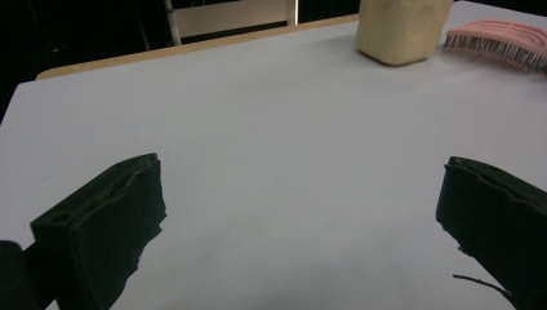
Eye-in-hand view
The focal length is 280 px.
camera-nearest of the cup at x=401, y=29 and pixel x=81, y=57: the cup at x=401, y=29
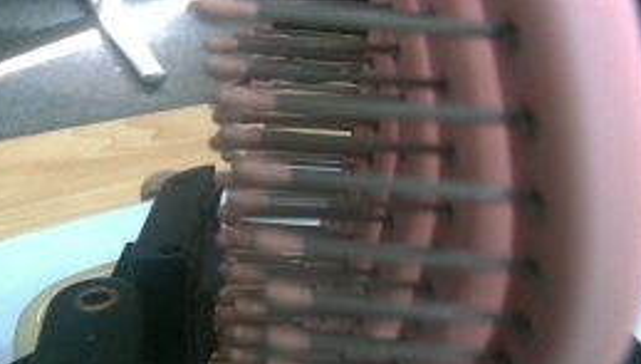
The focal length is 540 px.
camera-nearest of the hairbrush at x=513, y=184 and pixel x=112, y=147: the hairbrush at x=513, y=184
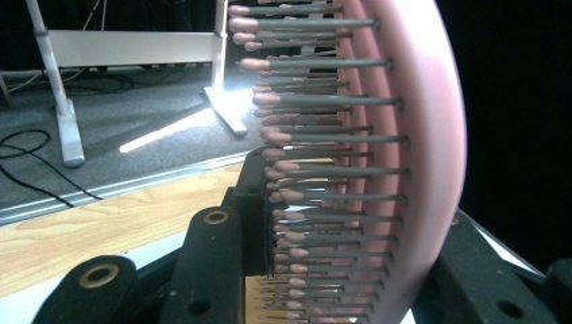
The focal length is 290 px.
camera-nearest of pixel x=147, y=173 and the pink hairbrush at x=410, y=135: the pink hairbrush at x=410, y=135
